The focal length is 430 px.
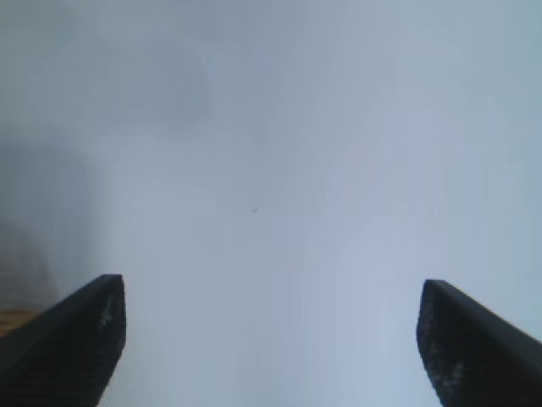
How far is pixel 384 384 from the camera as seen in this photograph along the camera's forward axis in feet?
1.081

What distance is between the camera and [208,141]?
0.297 metres

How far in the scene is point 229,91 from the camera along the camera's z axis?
11.64 inches

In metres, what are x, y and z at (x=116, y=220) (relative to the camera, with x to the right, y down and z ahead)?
(-0.108, 0.018, 0.296)

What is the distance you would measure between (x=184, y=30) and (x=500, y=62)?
0.737 ft

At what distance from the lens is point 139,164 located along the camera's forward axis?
0.294 metres

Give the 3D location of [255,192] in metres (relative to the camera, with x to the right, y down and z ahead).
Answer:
(-0.014, -0.001, 0.303)

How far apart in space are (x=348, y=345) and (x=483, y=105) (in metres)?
0.202

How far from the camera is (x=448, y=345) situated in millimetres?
105

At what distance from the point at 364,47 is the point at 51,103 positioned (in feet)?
0.703

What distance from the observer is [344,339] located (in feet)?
1.058

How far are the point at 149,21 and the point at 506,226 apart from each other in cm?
29.5

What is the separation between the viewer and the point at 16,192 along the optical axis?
0.946 ft

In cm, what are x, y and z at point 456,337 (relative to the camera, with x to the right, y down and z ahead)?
(4.2, 3.3, 10.1)

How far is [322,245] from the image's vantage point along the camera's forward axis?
0.312m

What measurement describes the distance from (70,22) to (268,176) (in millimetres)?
163

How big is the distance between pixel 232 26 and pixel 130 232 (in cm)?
15.6

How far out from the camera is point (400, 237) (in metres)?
0.319
